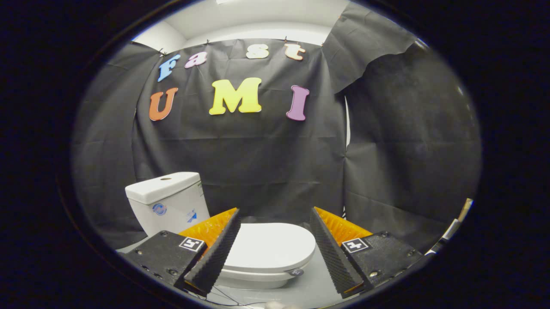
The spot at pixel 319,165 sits 107.3 centimeters from the camera.
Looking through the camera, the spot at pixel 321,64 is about 96.5 centimeters away.
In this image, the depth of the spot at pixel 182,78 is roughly 81.7 centimeters.
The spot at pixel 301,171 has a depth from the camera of 110.0 centimeters.
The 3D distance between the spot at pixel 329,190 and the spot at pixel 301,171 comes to 29.5 centimeters.
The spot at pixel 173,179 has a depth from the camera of 42.1 centimeters.
